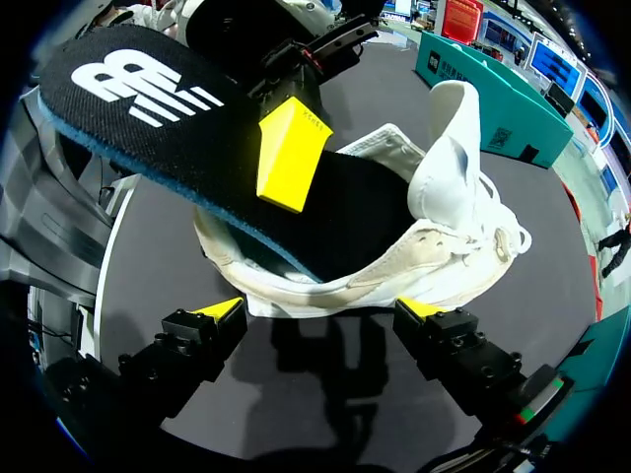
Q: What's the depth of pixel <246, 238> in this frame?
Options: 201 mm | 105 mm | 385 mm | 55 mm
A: 105 mm
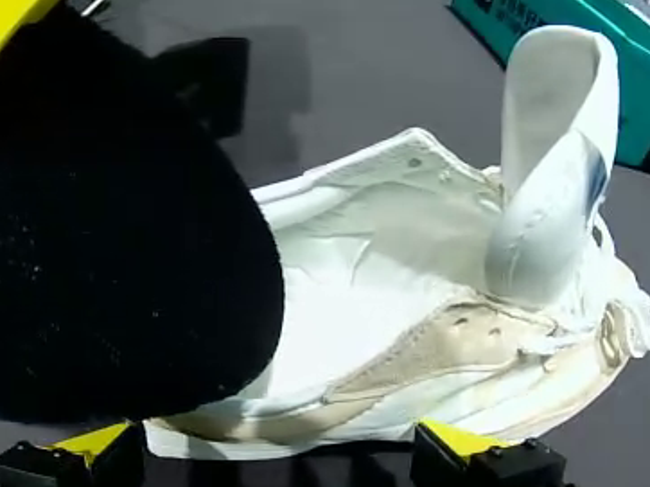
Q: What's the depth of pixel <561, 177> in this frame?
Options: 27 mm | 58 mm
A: 58 mm
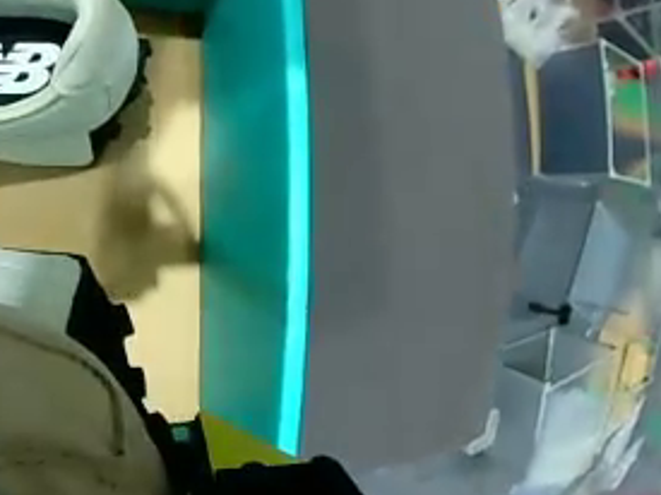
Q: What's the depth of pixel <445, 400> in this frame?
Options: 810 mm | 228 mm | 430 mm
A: 430 mm
